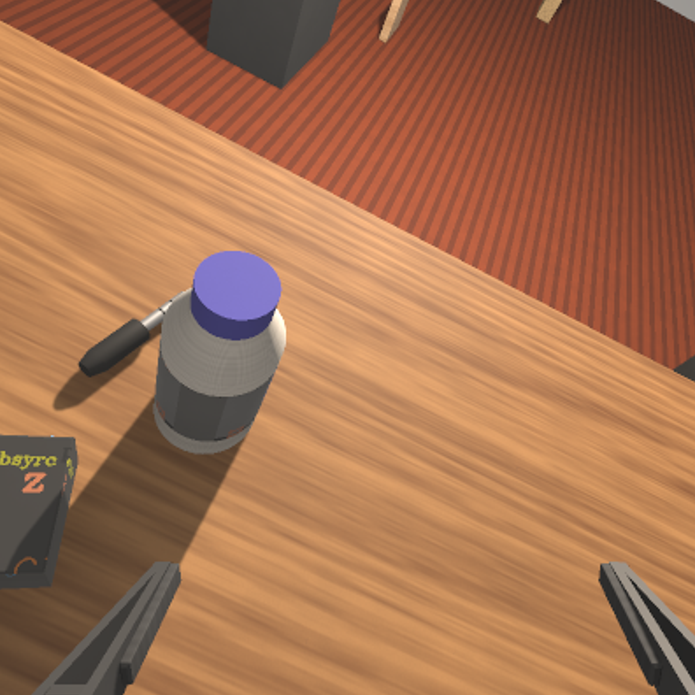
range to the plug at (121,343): 0.269 m
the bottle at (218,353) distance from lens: 0.204 m
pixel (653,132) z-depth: 2.381 m
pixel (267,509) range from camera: 0.263 m
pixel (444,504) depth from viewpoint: 0.290 m
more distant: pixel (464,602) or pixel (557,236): Pixel (557,236)
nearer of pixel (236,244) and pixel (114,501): Pixel (114,501)
